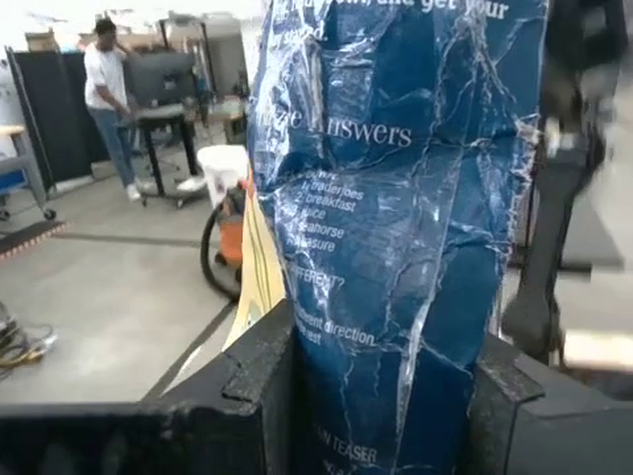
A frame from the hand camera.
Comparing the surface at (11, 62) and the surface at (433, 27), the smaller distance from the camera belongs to the surface at (433, 27).
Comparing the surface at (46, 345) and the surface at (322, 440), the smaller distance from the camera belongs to the surface at (322, 440).
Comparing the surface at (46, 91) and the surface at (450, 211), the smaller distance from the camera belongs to the surface at (450, 211).
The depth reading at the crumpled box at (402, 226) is 6.8 centimetres.
